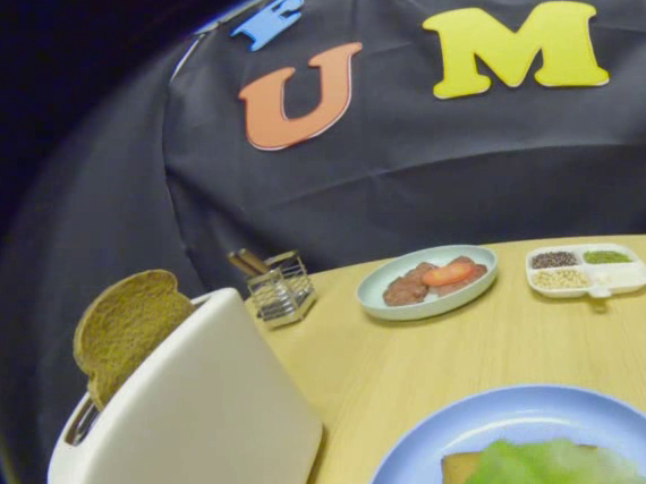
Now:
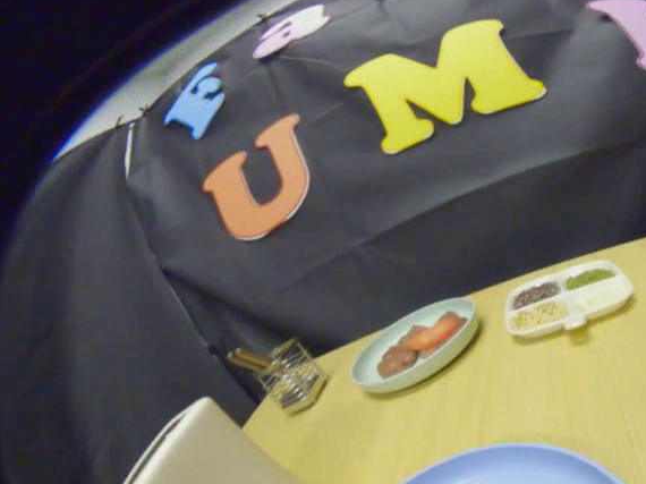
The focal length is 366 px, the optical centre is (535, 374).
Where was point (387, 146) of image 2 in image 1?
[438, 91]
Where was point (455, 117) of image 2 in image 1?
[514, 81]
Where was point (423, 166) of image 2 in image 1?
[466, 117]
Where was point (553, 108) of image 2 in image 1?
[609, 98]
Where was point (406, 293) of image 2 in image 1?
[407, 229]
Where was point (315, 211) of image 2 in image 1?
[343, 135]
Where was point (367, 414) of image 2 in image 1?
[370, 338]
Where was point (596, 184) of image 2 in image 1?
[624, 174]
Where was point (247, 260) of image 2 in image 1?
[256, 169]
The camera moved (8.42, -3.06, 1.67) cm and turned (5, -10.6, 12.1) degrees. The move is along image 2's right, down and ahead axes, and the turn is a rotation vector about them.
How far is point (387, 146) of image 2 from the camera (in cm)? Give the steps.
In image 1: (438, 91)
Lens distortion: too large to triangulate
Estimated depth ≈ 55.8 cm
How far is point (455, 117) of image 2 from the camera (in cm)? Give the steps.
In image 1: (514, 81)
Lens distortion: too large to triangulate
Estimated depth ≈ 53.5 cm
